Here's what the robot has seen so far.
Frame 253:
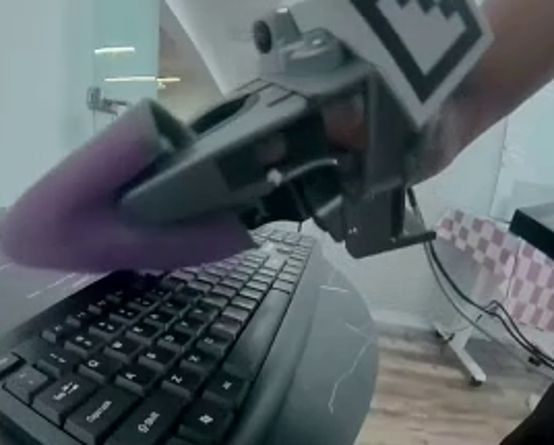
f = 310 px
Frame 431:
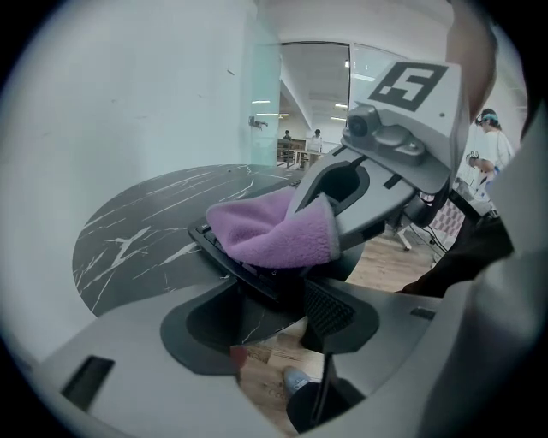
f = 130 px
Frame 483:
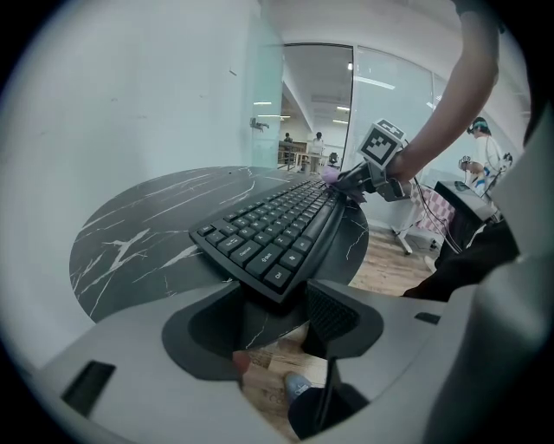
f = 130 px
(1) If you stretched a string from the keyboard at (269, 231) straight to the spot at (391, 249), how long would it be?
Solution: roughly 1.778 meters
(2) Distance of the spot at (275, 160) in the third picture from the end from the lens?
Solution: Roughly 0.152 meters.
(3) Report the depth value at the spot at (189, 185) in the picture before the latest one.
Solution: It's roughly 0.354 meters from the lens.
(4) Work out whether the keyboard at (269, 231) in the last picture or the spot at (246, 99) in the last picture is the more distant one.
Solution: The spot at (246, 99) in the last picture is further.
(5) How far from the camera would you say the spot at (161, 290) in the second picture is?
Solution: 0.089 meters.
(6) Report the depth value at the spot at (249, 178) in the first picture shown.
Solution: Estimated at 0.149 meters.
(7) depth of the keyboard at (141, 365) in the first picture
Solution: It's about 0.125 meters away.
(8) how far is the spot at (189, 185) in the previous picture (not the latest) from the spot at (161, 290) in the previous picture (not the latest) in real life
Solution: They're about 0.349 meters apart.
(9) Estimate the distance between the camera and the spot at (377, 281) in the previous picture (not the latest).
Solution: Roughly 0.824 meters.
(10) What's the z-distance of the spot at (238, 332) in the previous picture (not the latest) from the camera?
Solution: It's 0.063 meters away.
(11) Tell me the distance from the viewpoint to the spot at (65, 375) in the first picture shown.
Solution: Approximately 0.101 meters.
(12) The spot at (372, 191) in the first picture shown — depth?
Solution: It's about 0.151 meters away.
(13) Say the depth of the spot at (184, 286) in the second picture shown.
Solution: 0.098 meters.
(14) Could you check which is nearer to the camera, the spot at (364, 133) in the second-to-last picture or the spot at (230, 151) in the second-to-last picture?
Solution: The spot at (364, 133) in the second-to-last picture is nearer.
